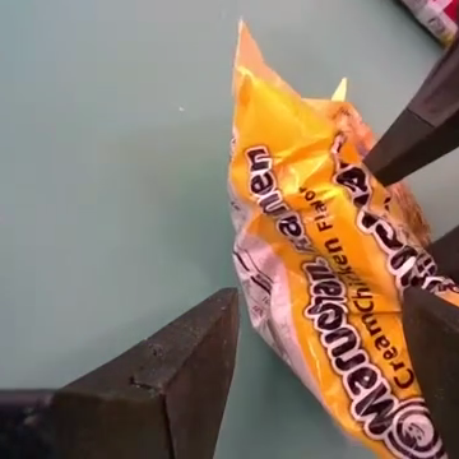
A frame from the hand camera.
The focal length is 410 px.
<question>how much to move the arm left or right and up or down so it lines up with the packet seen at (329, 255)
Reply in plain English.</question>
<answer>For the TCP to aim directly at the packet seen at (329, 255), the required in-plane correction is 0.2 centimeters right and 1.1 centimeters up.</answer>
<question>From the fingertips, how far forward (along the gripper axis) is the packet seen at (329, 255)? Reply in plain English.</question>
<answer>Moving straight along its axis, the tool tip reaches the level of the packet seen at (329, 255) after 0.9 centimeters.</answer>
